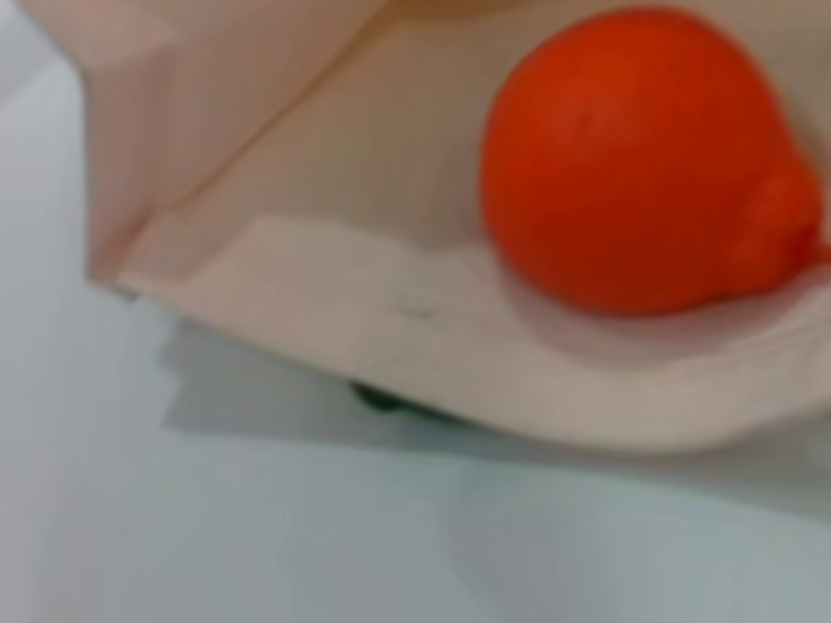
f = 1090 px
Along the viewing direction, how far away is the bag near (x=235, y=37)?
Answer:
32.5 cm
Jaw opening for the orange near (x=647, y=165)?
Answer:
8.1 cm
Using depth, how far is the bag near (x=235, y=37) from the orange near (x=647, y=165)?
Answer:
13.5 cm
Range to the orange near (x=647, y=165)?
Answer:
26.4 cm
